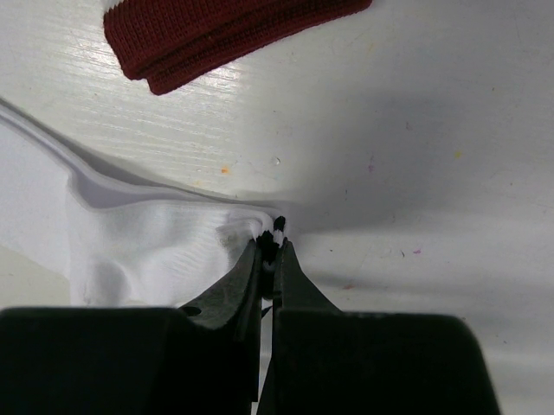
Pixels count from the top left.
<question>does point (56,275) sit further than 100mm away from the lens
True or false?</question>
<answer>true</answer>
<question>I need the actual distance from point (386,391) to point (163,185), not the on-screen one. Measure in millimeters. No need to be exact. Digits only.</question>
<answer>131</answer>
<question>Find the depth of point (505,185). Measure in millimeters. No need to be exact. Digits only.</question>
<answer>133</answer>
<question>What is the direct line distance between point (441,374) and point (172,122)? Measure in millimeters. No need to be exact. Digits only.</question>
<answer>118</answer>
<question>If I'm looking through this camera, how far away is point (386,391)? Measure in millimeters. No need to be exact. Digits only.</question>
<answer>30</answer>
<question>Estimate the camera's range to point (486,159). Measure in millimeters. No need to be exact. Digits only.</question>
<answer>127</answer>
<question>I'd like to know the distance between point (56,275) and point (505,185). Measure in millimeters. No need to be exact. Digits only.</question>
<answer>228</answer>
